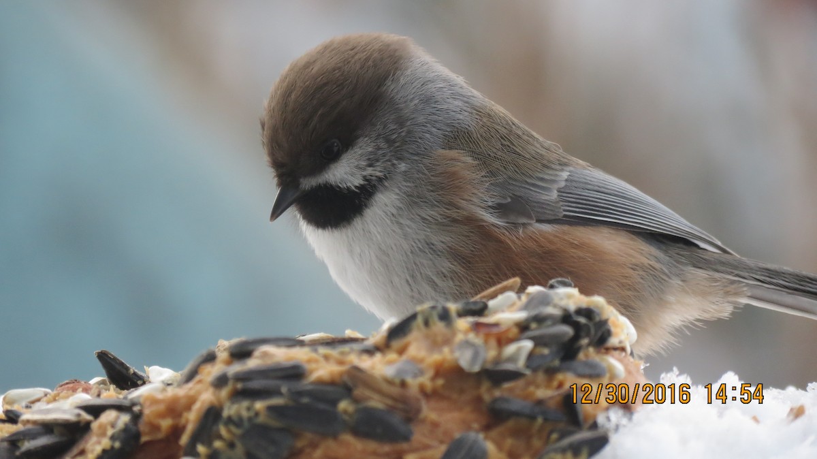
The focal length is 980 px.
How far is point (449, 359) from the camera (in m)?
0.167
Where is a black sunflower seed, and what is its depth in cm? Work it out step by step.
Location: (308, 417)
Endpoints: (265, 410), (344, 425)
Size in pixels = √((344 - 265)² + (425 - 410)²) = 80 px
Real size ≈ 1.4 cm
Depth = focal length × real size / size in pixels = 980 × 1.4 / 80 = 17.1 cm
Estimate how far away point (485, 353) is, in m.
0.168
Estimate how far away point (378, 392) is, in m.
0.164
